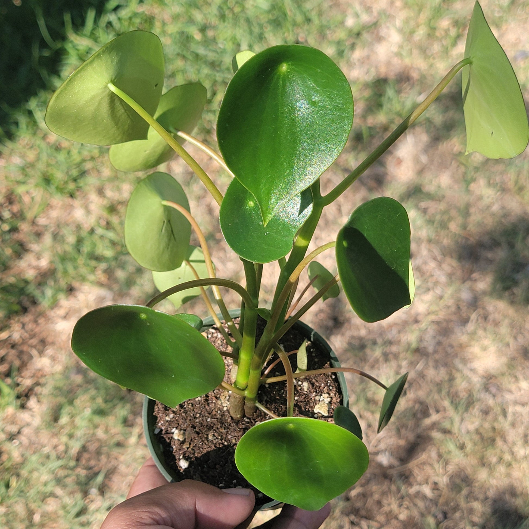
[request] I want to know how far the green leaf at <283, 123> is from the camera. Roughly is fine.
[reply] 28 cm
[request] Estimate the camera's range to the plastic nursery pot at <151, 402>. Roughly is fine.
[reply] 41 cm
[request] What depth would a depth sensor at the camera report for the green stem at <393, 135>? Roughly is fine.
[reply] 30 cm
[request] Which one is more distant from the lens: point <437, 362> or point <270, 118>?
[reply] Point <437, 362>
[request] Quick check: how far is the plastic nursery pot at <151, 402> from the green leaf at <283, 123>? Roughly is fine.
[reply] 19 cm
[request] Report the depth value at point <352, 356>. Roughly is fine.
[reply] 56 cm
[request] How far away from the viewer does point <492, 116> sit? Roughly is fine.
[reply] 30 cm
